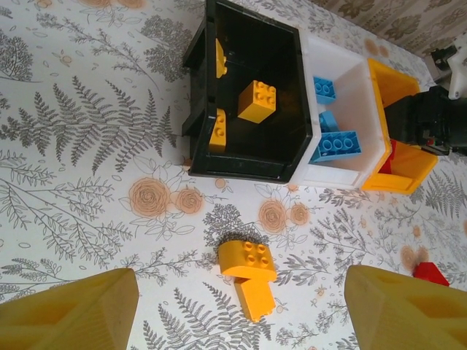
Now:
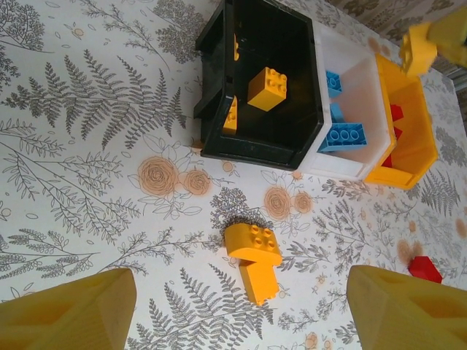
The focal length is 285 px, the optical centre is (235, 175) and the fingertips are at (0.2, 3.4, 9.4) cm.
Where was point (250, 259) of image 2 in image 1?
[245, 276]
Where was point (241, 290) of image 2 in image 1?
[236, 307]
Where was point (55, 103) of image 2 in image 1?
[44, 132]
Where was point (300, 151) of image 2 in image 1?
[291, 164]
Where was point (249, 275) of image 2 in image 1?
[244, 293]
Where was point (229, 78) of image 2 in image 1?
[211, 98]
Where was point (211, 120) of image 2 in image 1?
[197, 140]
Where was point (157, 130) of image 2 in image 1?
[147, 151]
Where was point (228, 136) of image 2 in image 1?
[214, 154]
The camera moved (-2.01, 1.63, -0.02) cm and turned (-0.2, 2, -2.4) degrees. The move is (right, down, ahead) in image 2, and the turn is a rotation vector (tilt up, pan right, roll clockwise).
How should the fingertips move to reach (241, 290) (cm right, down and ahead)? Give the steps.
In image 1: (236, 307)
Lens distortion: small
Corrected for the turn = (236, 307) rotated by (0.2, -2, 2.4) degrees = (221, 306)
Disparity in x = 221 - 241 = -20 px
Pixels from centre = 221 - 235 = -14 px
Depth = (focal length · move right - pixels from centre · move ahead) / disparity = (285 · (-2.01) - (-14) · (-0.02)) / (-20) = (-572.85 - 0.28) / (-20) = -573.13 / (-20) = 28.7 cm
Right of the camera = (x - centre x) · depth / focal length = (241 - 235) · 28.7 / 285 = 0.6 cm
Down from the camera = (y - centre y) · depth / focal length = (290 - 175) · 28.7 / 285 = 11.6 cm
Offset = (right, down, depth) - fingertips = (0.6, 11.6, 28.7) - (0.2, 3.4, 9.4) = (0.4, 8.2, 19.3) cm
Would the fingertips close on that exact spot? no
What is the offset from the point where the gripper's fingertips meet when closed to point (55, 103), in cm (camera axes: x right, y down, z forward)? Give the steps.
In image 1: (44, 132)
Lens distortion: small
Corrected for the turn = (44, 132) rotated by (0.2, -2, 2.4) degrees = (31, 122)
Disparity in x = 31 - 55 = -24 px
Pixels from centre = 31 - 235 = -204 px
Depth = (focal length · move right - pixels from centre · move ahead) / disparity = (285 · (-2.01) - (-204) · (-0.02)) / (-24) = (-572.85 - 4.08) / (-24) = -576.93 / (-24) = 24.0 cm
Right of the camera ≈ -15.4 cm
Down from the camera ≈ -6.1 cm
Offset = (right, down, depth) - fingertips = (-15.4, -6.1, 24.0) - (0.2, 3.4, 9.4) = (-15.6, -9.5, 14.6) cm
Would the fingertips close on that exact spot? no
